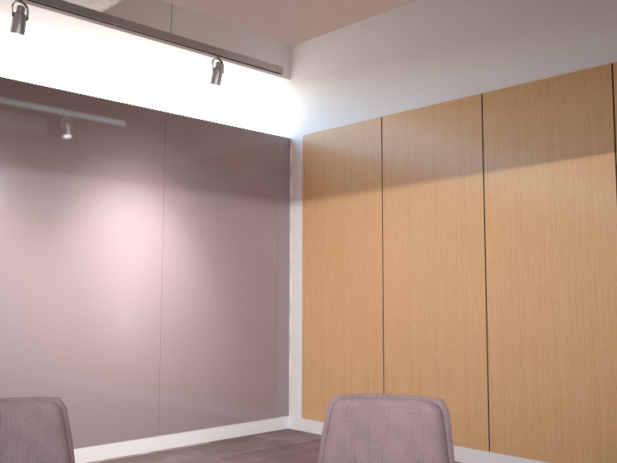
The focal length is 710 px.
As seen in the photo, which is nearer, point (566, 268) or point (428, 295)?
point (566, 268)

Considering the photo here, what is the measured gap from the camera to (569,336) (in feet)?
17.2

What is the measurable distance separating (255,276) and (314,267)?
1.97 ft

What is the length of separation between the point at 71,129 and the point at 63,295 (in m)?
1.37

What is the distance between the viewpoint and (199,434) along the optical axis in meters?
6.59

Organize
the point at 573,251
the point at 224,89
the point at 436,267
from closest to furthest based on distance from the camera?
the point at 573,251
the point at 436,267
the point at 224,89

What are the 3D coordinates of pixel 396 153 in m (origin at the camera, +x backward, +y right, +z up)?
(-6.56, 0.81, 0.72)

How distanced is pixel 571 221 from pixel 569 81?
106 centimetres

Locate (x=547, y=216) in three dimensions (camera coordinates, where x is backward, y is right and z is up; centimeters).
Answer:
(-544, 182, 11)

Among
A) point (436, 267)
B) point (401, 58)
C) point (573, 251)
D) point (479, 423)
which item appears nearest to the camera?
point (573, 251)

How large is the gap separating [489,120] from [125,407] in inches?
153

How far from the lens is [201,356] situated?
6.66 metres

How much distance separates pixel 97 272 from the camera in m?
5.98

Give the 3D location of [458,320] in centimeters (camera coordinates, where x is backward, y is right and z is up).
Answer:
(-595, 125, -74)

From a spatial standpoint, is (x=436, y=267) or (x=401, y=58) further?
(x=401, y=58)

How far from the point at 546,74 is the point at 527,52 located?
0.26 metres

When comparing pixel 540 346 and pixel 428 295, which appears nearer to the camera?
pixel 540 346

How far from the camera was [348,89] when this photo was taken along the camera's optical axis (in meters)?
7.06

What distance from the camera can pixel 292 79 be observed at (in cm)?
767

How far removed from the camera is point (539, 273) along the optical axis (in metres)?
5.46

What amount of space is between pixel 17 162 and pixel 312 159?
9.61 feet

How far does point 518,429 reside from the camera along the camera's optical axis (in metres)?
5.50

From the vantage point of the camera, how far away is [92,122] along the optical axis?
604 cm
